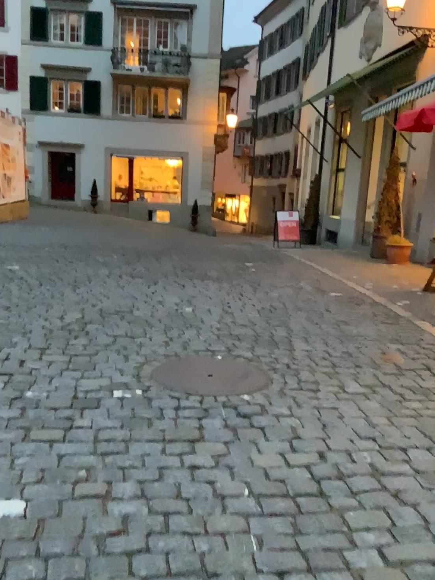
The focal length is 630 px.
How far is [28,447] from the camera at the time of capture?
2882 millimetres

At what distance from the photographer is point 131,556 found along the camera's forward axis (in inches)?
84.2

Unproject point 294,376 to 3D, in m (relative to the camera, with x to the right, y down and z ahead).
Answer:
(0.51, 0.57, 4.12)

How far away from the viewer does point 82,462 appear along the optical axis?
2.78 metres

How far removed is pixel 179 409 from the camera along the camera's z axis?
347 centimetres

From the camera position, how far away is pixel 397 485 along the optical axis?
2736mm

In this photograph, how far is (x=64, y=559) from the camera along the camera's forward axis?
2091mm

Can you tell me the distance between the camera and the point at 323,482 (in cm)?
275

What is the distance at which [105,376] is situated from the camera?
3873 mm

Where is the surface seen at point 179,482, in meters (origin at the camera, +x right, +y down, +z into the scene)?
(-0.16, 0.83, 2.67)

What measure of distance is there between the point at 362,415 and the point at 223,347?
1.38m

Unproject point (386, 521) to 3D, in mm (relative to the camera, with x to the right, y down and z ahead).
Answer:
(668, 918, 2455)

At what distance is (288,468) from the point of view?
9.42 ft
